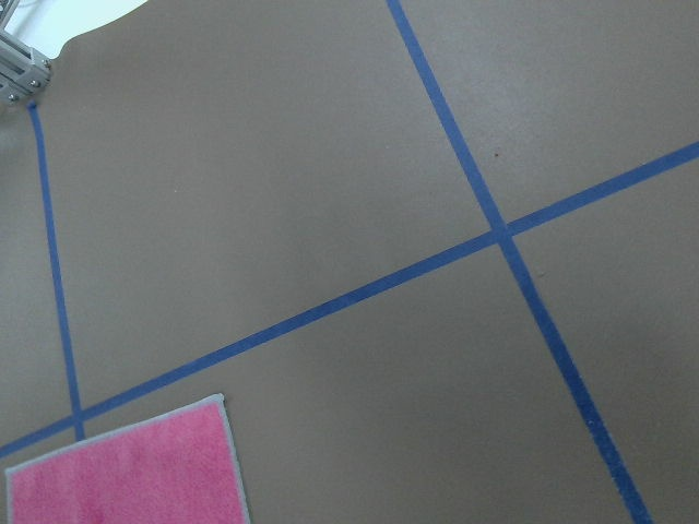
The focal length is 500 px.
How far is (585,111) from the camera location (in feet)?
1.171

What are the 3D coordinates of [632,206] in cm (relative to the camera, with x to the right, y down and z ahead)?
(18.7, -3.5, 33.2)

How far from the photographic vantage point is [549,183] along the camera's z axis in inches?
13.93

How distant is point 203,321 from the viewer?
42.5cm

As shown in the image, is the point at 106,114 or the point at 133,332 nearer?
the point at 133,332

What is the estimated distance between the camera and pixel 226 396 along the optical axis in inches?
15.80

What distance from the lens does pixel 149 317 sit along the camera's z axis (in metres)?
0.446

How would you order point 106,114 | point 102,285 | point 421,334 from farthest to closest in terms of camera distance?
1. point 106,114
2. point 102,285
3. point 421,334

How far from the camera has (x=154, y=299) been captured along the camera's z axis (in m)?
0.448

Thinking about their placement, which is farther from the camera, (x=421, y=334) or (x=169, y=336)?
(x=169, y=336)

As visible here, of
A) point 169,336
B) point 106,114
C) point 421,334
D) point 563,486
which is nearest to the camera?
point 563,486

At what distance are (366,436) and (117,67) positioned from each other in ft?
1.499

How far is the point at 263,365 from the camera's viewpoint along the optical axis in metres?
0.397

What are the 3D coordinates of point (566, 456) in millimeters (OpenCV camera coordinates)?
(134, 122, 311)

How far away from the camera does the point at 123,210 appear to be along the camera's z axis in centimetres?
48.7

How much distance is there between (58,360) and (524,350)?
41.3 cm

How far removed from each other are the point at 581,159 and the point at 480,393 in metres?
0.176

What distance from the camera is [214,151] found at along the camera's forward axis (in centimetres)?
46.5

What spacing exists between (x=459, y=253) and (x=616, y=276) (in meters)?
0.102

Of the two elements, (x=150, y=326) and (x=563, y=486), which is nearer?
(x=563, y=486)

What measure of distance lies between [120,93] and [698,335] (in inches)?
21.56

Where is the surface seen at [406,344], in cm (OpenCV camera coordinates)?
(4.1, 6.1, 36.2)

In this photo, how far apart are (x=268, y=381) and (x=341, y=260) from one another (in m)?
0.110
